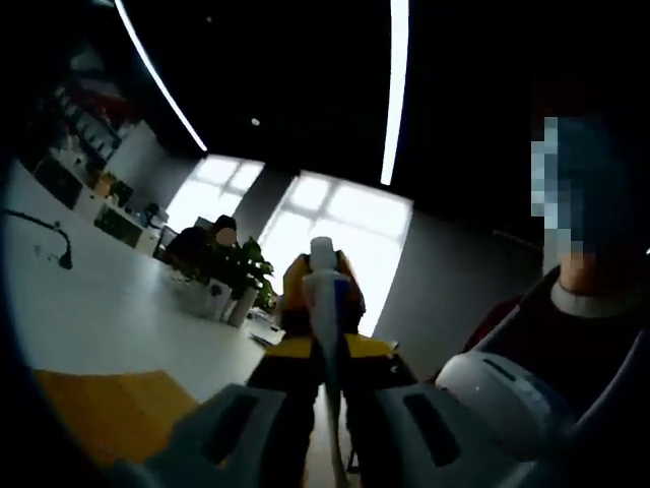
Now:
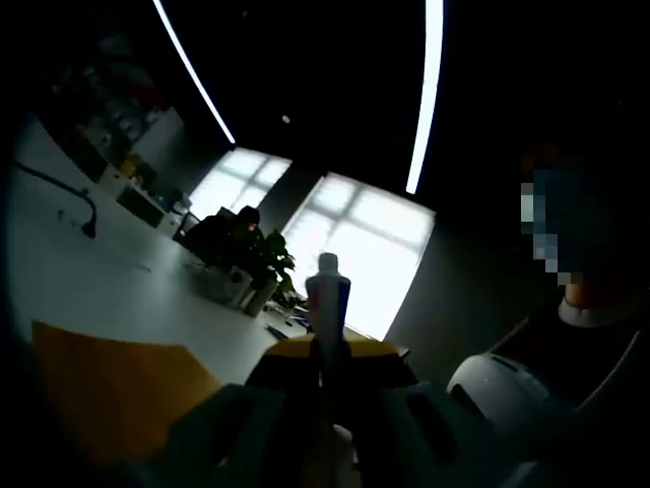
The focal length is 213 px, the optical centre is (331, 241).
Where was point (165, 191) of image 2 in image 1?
[141, 207]
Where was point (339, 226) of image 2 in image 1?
[317, 224]
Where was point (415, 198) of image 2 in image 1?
[391, 189]
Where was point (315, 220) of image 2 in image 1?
[292, 221]
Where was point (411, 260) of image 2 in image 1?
[393, 251]
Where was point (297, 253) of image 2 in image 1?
[277, 256]
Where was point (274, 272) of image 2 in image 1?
[254, 280]
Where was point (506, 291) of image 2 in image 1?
[491, 272]
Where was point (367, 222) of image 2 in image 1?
[345, 217]
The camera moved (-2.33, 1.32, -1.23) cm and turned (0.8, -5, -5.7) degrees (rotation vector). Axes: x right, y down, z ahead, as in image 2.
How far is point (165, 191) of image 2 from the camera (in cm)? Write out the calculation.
Match in image 1: (141, 207)
Lens distortion: too large to triangulate
Estimated depth ≈ 381.3 cm
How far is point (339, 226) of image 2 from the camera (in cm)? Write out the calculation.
Match in image 1: (317, 224)
Lens distortion: small
Corrected for the turn = (317, 224) rotated by (-0.8, 5, 5.7) degrees = (337, 227)
Shift in x = 337 − 339 = -2 px, too small to triangulate
Estimated depth ≈ 291.9 cm
